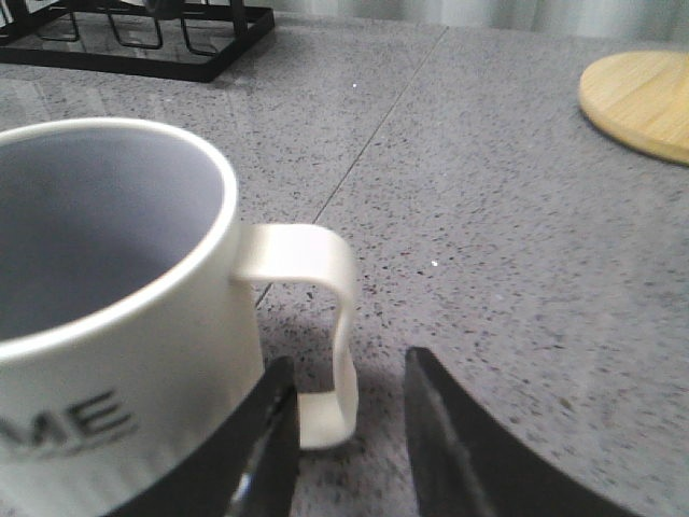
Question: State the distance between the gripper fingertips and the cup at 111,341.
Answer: about 53 millimetres

